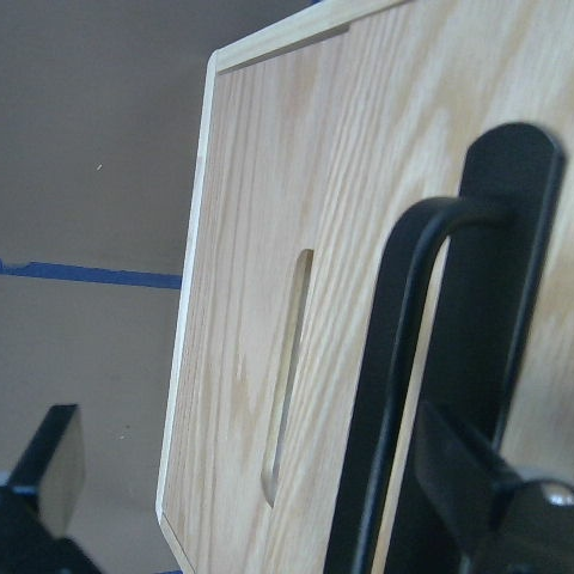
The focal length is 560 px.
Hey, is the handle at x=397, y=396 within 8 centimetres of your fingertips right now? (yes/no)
Yes
